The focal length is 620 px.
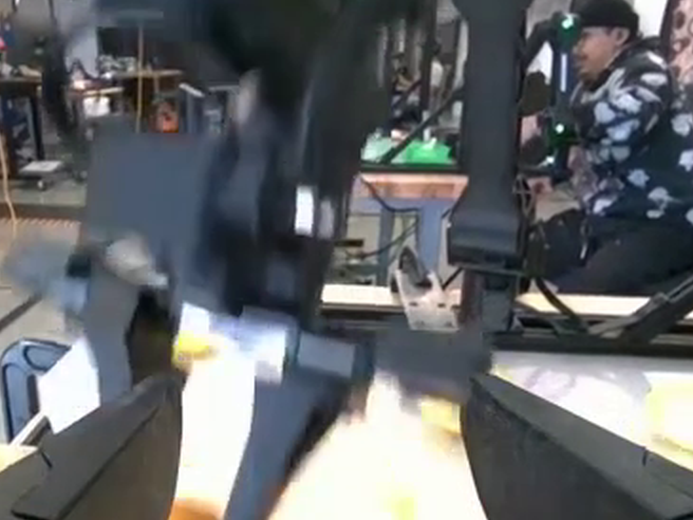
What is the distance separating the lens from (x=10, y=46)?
14.948ft

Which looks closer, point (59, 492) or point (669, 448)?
point (59, 492)

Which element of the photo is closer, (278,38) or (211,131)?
(211,131)

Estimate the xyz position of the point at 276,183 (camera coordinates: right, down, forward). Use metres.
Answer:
(-0.020, -0.021, 0.170)

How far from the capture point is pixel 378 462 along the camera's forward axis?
44.9 centimetres

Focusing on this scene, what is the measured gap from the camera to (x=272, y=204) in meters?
0.17

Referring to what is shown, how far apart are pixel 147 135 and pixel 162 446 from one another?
0.335ft

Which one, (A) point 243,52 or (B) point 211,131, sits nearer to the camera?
(B) point 211,131

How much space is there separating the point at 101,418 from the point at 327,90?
156 millimetres

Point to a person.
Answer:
[612, 105]

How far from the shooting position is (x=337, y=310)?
2.275 ft

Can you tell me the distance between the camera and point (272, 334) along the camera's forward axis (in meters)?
0.19

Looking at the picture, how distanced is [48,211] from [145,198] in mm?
4523

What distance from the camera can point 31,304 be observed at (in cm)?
285.7

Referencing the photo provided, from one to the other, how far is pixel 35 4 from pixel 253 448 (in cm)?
544.9

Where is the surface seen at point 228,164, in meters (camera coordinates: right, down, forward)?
(-0.031, -0.025, 0.160)

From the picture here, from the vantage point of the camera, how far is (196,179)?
0.16 metres

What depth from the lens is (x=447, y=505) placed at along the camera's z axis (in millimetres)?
407
